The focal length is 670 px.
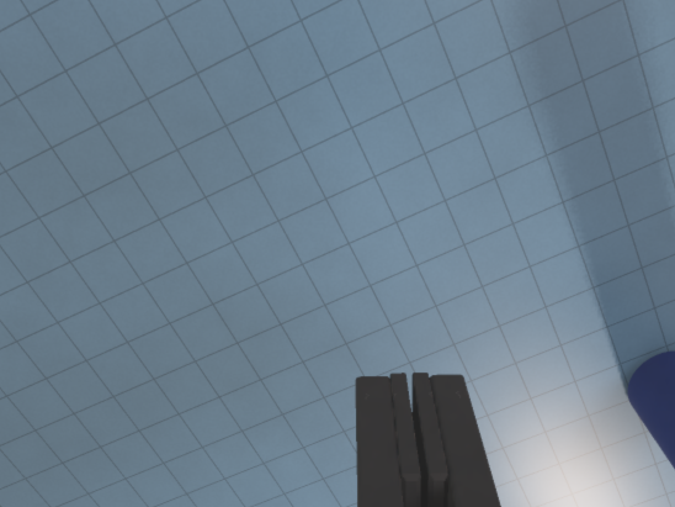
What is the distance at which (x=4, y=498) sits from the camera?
220 millimetres

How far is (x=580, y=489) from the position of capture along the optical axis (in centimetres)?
22.1

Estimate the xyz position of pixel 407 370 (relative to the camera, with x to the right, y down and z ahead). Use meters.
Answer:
(0.021, 0.035, 0.202)

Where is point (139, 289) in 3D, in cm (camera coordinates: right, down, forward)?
(-5.6, 1.0, 19.0)

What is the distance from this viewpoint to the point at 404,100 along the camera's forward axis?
170mm

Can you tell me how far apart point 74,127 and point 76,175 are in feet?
0.04

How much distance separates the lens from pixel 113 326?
19.5 cm

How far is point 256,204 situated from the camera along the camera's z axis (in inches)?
7.09

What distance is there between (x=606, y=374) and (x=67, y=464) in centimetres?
17.2

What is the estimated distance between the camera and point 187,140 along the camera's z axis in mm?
173

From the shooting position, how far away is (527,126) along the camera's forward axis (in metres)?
0.17

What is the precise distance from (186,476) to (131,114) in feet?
0.39

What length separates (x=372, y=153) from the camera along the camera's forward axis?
175mm

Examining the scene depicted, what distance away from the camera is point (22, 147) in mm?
173

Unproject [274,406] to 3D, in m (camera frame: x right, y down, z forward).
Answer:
(-0.020, 0.047, 0.206)
